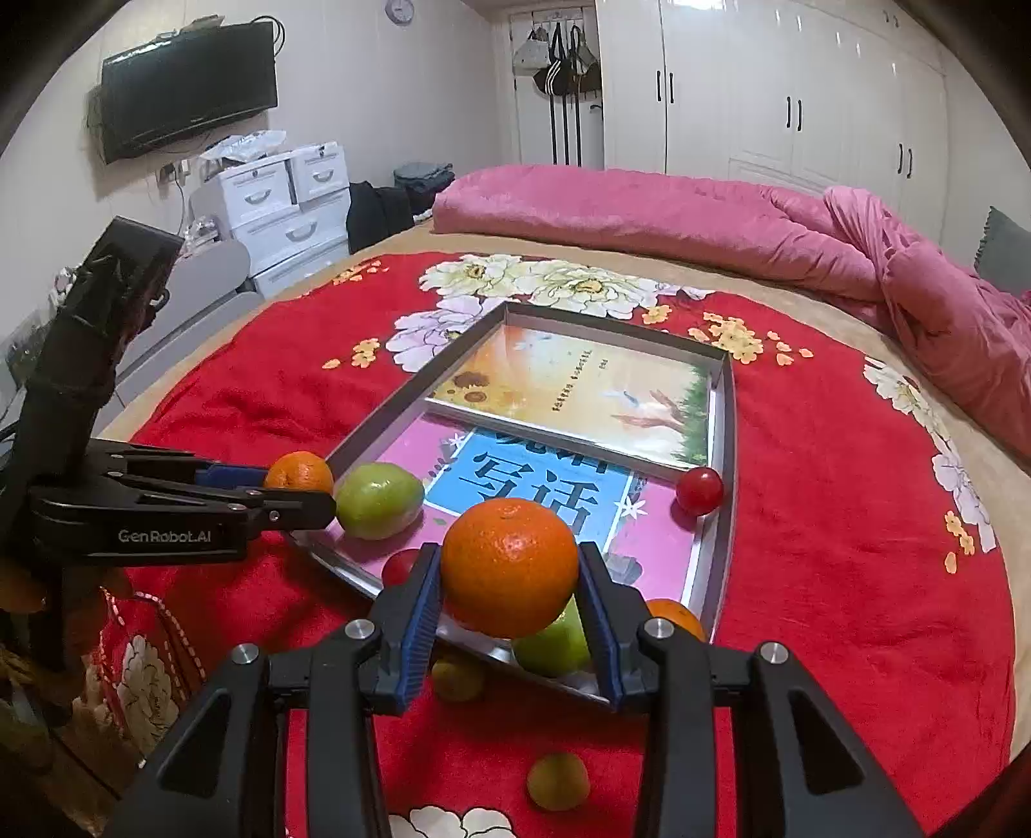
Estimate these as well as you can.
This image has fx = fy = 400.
Listing the red tomato at pixel (700, 487) and the smoother orange at pixel (510, 559) by position from left to right, someone accidentally reversed the order. Which ended up first, the red tomato at pixel (700, 487) or the smoother orange at pixel (510, 559)?
the red tomato
Which border of the image, right or left, is nearer to the red tomato at pixel (700, 487)?
right
